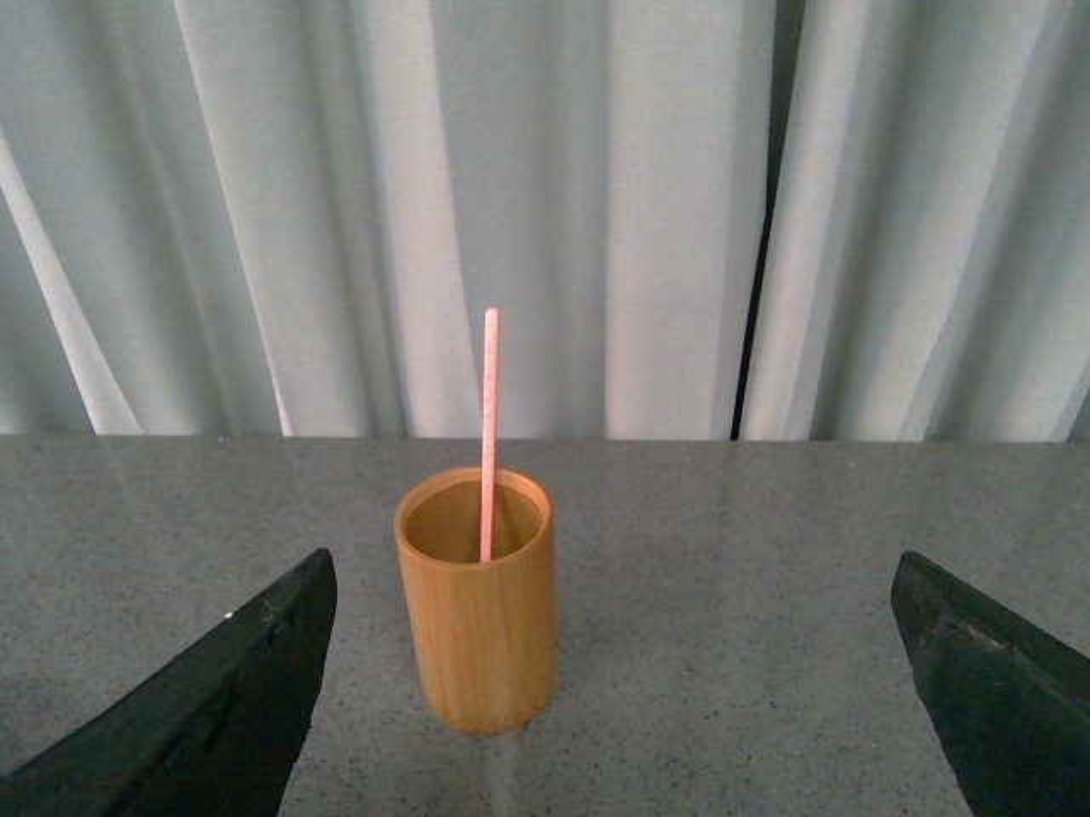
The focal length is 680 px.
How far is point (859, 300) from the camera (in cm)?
61.6
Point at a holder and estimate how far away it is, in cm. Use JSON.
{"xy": [479, 647], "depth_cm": 34.0}
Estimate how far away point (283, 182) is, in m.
0.530
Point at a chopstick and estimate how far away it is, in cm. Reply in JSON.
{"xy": [491, 428], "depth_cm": 37.0}
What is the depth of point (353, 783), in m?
0.356
